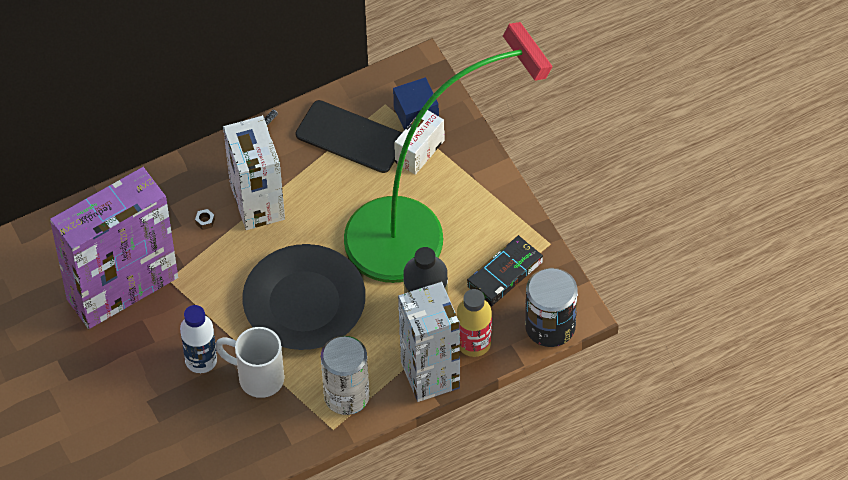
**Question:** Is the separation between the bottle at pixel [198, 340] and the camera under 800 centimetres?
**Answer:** Yes.

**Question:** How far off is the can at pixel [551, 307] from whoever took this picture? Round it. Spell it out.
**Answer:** Four hundred sixty-four centimetres.

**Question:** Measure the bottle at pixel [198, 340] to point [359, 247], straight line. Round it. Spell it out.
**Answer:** Thirty-one centimetres.

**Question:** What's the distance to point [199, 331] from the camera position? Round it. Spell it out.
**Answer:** Four hundred sixty-three centimetres.

